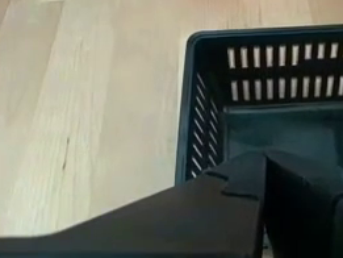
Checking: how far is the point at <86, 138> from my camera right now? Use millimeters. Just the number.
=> 279
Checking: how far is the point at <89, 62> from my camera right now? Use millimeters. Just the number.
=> 320
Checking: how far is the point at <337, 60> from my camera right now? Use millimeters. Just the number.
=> 232
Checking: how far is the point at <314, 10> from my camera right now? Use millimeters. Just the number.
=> 315
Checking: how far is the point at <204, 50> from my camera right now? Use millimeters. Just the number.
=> 234
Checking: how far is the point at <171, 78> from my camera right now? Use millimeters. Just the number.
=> 299
